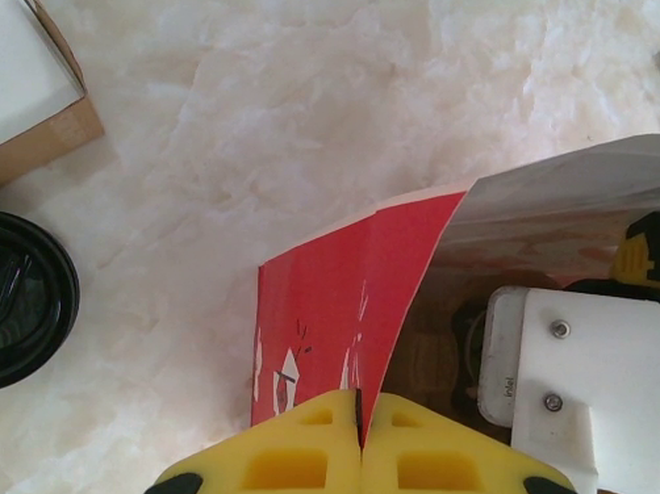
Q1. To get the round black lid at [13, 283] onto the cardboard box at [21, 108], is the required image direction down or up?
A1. up

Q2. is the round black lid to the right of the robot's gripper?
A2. nope

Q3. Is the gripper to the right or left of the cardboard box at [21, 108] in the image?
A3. right

